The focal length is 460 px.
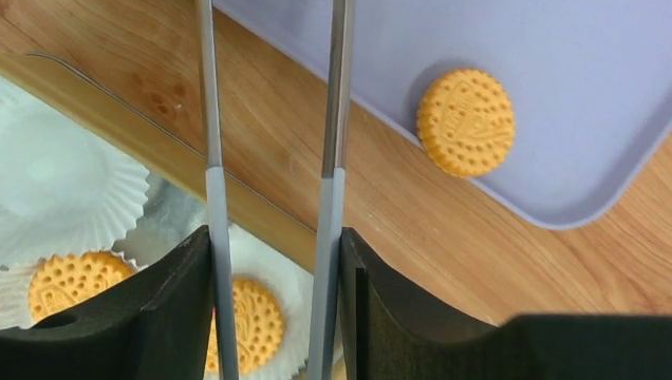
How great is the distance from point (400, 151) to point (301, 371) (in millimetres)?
115

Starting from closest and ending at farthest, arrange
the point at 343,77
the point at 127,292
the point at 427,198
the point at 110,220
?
the point at 127,292 < the point at 343,77 < the point at 110,220 < the point at 427,198

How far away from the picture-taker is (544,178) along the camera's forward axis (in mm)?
238

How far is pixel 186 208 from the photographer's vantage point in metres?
0.192

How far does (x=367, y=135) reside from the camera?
0.218 m

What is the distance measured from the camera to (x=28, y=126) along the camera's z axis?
178 millimetres

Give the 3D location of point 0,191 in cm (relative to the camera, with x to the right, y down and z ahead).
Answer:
(-14.2, 0.1, 17.9)

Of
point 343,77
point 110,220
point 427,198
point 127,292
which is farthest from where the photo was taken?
point 427,198

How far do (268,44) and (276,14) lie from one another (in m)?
0.013

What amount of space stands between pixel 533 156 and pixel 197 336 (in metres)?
0.186

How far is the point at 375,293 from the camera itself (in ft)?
0.294

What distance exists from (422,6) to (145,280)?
16.9cm

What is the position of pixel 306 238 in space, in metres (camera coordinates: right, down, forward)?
(-0.013, 0.021, 0.202)

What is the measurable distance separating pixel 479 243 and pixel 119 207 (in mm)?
177

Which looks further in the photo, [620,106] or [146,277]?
[620,106]

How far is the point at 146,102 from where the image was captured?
0.633ft

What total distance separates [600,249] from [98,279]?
0.257 meters

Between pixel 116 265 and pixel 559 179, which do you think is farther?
pixel 559 179

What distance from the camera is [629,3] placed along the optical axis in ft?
0.734

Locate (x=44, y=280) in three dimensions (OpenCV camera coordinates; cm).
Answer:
(-12.5, 3.9, 18.5)

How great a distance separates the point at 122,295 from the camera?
0.085 meters

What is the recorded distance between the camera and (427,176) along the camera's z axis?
22.9 centimetres
